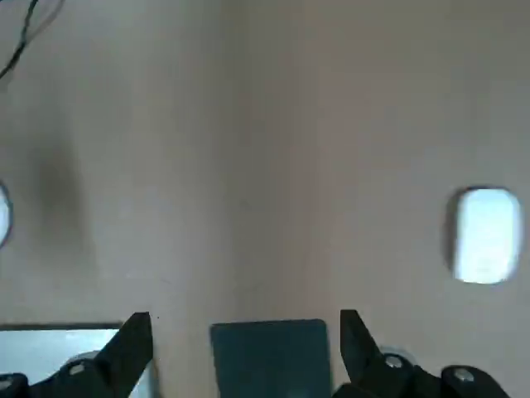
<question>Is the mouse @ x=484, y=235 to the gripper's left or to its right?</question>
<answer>right</answer>
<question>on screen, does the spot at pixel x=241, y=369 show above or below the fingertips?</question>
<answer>below</answer>
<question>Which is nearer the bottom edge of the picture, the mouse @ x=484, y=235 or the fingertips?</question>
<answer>the fingertips</answer>
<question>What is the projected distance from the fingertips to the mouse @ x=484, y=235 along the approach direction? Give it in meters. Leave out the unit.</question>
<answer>0.208</answer>
